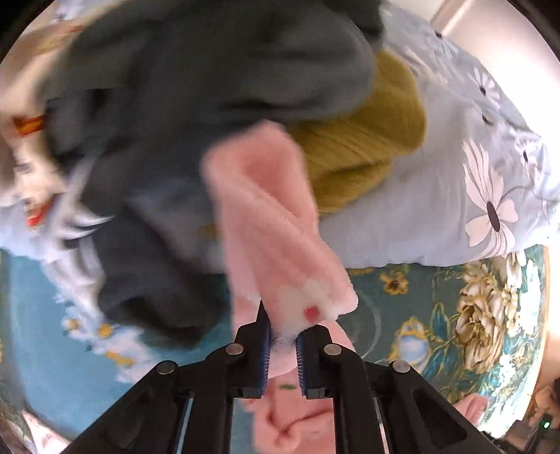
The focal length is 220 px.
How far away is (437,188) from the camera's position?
24.1cm

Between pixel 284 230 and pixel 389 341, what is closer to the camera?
pixel 284 230

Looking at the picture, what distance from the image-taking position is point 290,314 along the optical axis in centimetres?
9.5

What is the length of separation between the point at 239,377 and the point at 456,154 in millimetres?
379

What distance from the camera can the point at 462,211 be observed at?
0.234 metres

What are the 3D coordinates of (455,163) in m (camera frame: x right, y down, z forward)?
(0.259, -0.100, 0.248)

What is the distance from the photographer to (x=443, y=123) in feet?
0.873

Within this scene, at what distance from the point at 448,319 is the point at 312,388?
1.062ft

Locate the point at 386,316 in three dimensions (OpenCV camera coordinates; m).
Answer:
(0.138, 0.113, 0.250)

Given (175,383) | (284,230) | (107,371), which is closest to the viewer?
(175,383)

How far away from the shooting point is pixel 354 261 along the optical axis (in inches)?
9.22

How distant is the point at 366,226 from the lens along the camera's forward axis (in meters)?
0.220

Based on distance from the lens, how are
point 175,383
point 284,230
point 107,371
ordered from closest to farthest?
1. point 175,383
2. point 284,230
3. point 107,371

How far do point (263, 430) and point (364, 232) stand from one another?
25.2 cm

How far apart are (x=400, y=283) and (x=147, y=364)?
335 millimetres

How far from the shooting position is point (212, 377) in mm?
60

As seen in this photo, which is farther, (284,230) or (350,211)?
(350,211)

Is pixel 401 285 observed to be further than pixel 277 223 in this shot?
Yes

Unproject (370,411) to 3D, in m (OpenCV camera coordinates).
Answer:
(0.026, 0.050, 0.042)

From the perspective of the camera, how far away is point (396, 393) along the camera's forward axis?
51 mm

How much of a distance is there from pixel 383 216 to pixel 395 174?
5.2 centimetres

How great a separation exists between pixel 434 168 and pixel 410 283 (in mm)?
161

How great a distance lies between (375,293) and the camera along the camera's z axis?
0.841 ft
